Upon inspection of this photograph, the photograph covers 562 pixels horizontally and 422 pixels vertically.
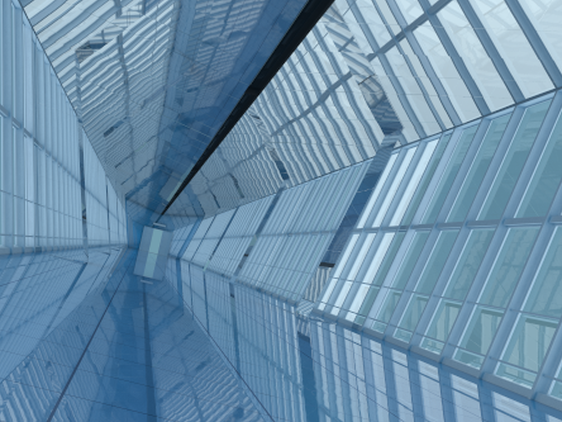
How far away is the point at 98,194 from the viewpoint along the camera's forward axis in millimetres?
42421

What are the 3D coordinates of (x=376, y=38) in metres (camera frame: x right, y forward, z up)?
(1.24, 13.86, 2.15)

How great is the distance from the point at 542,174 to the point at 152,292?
788 inches

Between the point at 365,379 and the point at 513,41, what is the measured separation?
18.1 feet

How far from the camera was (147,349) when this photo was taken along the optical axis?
792 centimetres

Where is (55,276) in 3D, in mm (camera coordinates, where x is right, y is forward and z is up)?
(-2963, 14745, -824)

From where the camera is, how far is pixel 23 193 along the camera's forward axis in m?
20.9

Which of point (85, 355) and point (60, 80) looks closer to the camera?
point (85, 355)

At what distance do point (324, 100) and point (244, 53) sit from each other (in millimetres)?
4147

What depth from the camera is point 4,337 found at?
6.41m

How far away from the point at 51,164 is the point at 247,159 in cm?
1170

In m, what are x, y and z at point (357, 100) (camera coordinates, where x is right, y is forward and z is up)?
(1.41, 20.02, 1.98)

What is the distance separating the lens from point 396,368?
43.6ft

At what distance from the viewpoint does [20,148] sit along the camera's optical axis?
20.9 metres

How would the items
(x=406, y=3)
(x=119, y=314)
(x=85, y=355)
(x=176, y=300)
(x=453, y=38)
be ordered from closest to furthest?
(x=85, y=355) → (x=119, y=314) → (x=406, y=3) → (x=453, y=38) → (x=176, y=300)

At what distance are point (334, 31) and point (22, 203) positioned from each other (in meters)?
9.57

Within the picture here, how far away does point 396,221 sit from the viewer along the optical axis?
24.3 metres

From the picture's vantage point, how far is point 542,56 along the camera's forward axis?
589 inches

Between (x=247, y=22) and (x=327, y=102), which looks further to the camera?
(x=327, y=102)

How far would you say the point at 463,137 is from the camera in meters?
40.2

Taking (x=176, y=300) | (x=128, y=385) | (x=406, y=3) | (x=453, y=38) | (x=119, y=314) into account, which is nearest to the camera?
(x=128, y=385)

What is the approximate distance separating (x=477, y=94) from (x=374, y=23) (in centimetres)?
640

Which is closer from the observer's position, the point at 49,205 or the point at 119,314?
the point at 119,314
